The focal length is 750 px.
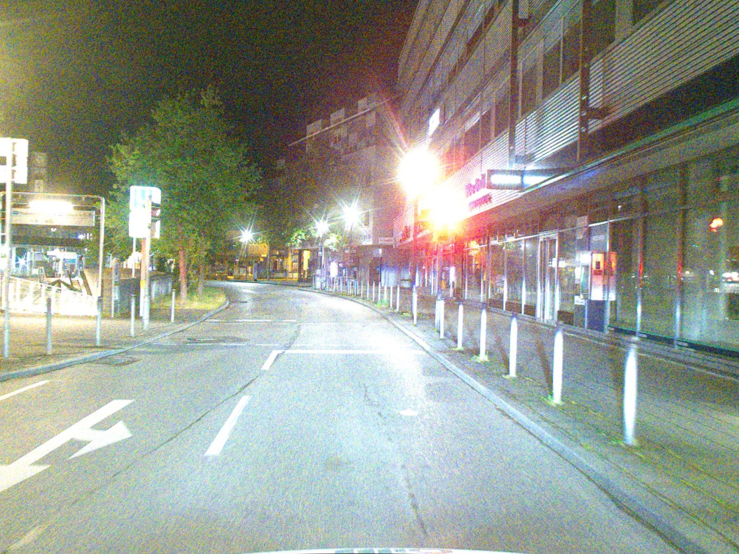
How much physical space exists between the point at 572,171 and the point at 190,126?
15.6 m

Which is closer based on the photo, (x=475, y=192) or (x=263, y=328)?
(x=263, y=328)

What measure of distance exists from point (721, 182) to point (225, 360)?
9189mm

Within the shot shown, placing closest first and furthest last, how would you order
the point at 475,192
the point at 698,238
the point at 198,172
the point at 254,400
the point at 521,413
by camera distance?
the point at 521,413 → the point at 254,400 → the point at 698,238 → the point at 475,192 → the point at 198,172

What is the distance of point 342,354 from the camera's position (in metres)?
13.7

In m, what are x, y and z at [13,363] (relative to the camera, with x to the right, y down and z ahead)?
(-5.38, 1.24, 11.16)

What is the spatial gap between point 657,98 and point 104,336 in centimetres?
1202

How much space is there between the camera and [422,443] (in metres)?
6.73

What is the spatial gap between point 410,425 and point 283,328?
1263 centimetres

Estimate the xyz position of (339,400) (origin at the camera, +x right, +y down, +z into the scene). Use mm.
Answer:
(-361, 1409, 8942)

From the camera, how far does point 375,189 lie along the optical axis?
60.6 metres

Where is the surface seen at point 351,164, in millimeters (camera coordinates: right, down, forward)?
(-1576, -9389, 64859)

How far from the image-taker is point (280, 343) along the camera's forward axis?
52.1 feet

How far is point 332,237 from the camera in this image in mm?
59568

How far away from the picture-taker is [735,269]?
1271 cm

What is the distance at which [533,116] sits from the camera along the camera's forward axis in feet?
59.6

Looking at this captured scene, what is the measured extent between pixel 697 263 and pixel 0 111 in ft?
47.6

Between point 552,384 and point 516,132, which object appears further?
point 516,132

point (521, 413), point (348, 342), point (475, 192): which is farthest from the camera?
point (475, 192)

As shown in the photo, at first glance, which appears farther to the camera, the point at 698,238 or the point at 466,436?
the point at 698,238

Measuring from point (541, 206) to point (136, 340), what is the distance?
12.3 m

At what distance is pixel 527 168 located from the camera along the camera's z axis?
18520 millimetres

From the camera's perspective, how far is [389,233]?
2406 inches
